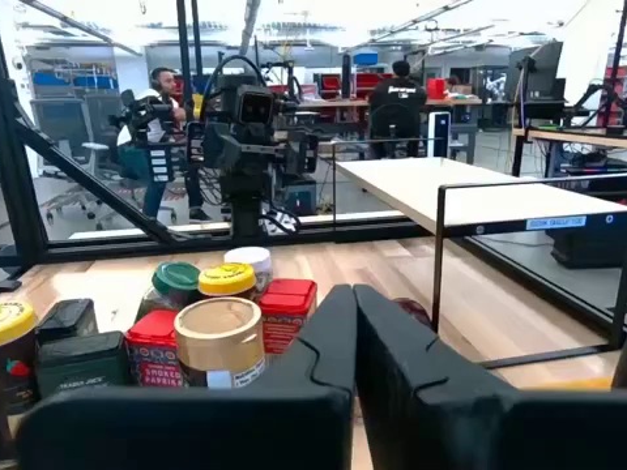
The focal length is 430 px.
### The arm nudges the green-lidded spice jar at [84, 360] directly toward the white-lidded jar at [257, 259]. In which image direction does the green-lidded spice jar at [84, 360] move, left or right?
right

### Horizontally speaking, is the white-lidded jar at [257, 259] between the green-lidded spice jar at [84, 360] and the left edge of the image?
no

